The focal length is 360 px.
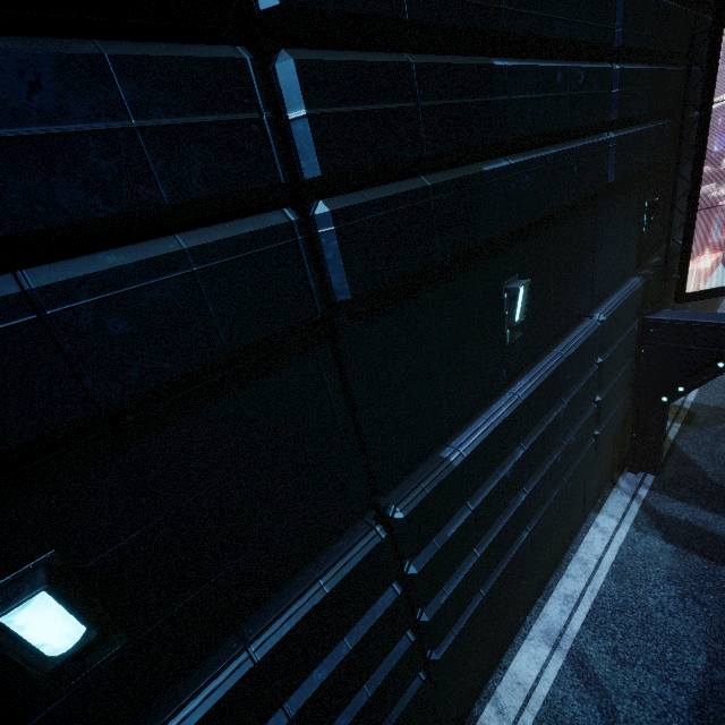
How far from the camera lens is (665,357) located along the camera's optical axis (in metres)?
8.88

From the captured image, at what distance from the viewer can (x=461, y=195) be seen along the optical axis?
3646 millimetres

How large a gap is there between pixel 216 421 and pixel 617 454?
12.1 metres

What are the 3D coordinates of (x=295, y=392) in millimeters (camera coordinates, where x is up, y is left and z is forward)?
(-251, 564, 3031)

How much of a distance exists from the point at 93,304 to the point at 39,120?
0.83 metres

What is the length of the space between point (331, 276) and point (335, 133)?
1013 millimetres

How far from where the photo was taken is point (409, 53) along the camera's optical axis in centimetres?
302

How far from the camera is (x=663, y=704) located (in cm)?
637

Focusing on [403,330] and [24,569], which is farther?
[403,330]

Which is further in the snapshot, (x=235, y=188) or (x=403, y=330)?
(x=403, y=330)

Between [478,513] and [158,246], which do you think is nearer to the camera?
[158,246]

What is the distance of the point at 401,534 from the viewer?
13.5 feet

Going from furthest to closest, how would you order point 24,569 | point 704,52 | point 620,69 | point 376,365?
1. point 704,52
2. point 620,69
3. point 376,365
4. point 24,569

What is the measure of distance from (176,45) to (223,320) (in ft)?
4.91

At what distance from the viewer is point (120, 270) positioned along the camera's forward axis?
6.34 ft

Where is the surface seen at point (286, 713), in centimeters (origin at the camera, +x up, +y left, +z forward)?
(-328, 72, 339)

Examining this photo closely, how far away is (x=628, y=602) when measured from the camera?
7.87 m

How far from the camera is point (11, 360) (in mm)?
1720

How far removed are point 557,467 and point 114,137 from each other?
7.78 metres

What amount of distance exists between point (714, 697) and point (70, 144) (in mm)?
11155

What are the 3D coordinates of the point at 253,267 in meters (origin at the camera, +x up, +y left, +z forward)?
(0.62, 0.72, 2.39)

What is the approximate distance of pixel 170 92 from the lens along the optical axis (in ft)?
6.35

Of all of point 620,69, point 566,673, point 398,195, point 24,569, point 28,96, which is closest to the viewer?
point 28,96
